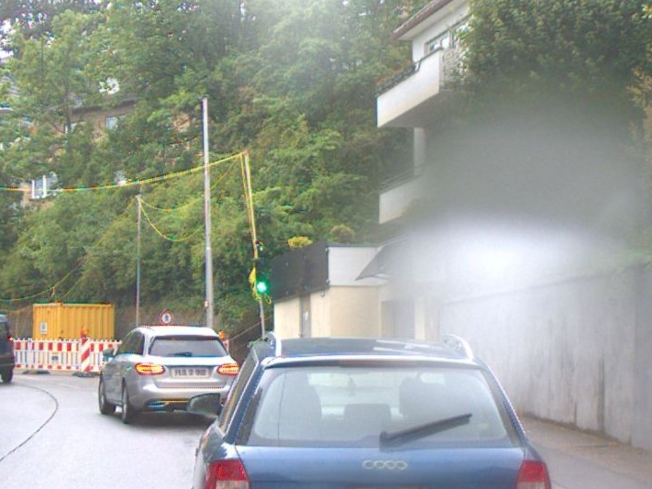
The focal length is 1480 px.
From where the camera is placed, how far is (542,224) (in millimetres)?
24342

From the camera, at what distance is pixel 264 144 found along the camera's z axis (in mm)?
53013

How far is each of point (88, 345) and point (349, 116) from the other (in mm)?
12668

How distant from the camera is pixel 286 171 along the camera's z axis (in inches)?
2016

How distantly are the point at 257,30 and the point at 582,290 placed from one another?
4592 centimetres

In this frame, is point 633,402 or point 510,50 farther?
point 510,50

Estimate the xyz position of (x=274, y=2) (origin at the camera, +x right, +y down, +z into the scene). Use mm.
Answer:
(-2007, -9036, 58650)

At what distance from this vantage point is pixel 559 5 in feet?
69.6

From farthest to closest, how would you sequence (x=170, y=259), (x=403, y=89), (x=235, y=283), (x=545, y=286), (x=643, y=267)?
(x=170, y=259), (x=235, y=283), (x=403, y=89), (x=545, y=286), (x=643, y=267)

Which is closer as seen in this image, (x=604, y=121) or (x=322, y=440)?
(x=322, y=440)

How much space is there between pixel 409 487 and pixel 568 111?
644 inches

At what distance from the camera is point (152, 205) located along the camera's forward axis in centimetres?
5588

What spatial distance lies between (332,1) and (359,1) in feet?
3.30

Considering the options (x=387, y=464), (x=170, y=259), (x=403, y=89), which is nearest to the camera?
(x=387, y=464)

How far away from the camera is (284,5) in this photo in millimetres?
55404

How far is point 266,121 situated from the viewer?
53422 mm

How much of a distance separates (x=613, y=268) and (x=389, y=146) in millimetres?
33154

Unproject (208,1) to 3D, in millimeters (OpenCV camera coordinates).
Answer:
(-4729, -9337, 60443)

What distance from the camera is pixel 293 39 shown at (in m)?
54.4

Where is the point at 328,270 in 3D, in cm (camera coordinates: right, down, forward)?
(8, 61, 3713)

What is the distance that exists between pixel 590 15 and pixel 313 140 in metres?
31.2

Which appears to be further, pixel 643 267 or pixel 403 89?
pixel 403 89

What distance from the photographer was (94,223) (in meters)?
58.8
